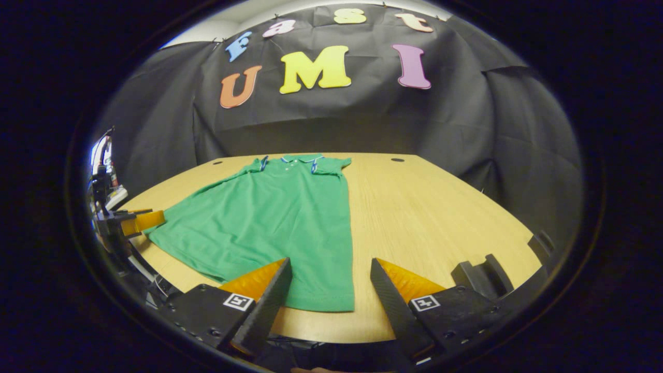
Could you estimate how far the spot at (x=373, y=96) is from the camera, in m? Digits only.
0.574

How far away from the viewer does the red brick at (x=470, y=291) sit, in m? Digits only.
not in frame

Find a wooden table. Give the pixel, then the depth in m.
(x=430, y=207), 0.271 m

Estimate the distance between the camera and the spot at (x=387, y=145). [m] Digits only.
0.689

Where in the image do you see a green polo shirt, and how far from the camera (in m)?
(x=274, y=217), 0.260 m

